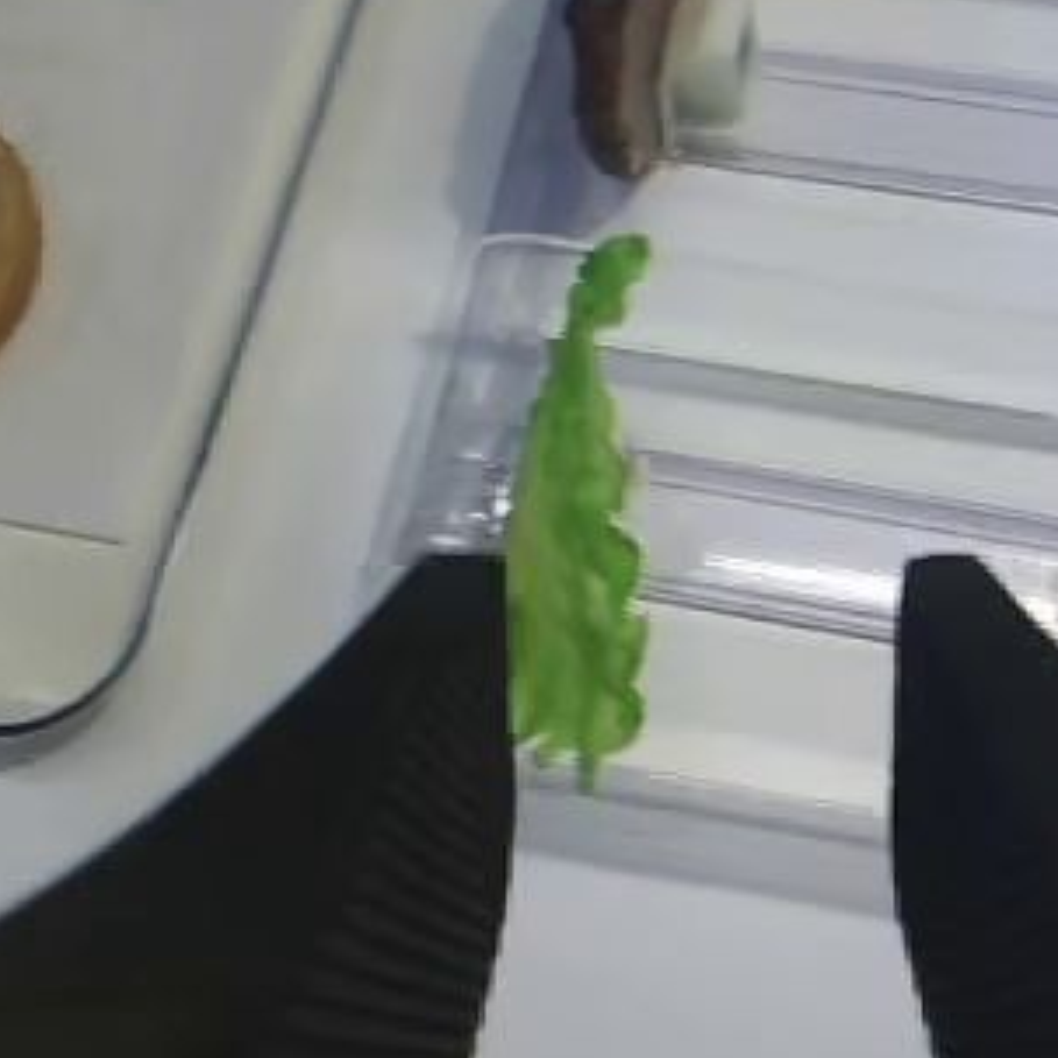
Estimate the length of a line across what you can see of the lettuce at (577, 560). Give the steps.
Physical span ~ 9.3 cm
Endpoints: (577, 274), (577, 766)
Apparent span = 766 - 274 = 492 px
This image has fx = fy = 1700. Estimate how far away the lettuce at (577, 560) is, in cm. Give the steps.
Depth = focal length * physical span / apparent span = 1700 * 9.3 / 492 = 32.1 cm
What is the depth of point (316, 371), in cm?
42.5
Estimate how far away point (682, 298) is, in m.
0.43
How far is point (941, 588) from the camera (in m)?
0.11
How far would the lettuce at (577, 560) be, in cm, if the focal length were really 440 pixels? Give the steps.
Depth = focal length * physical span / apparent span = 440 * 9.3 / 492 = 8.3 cm
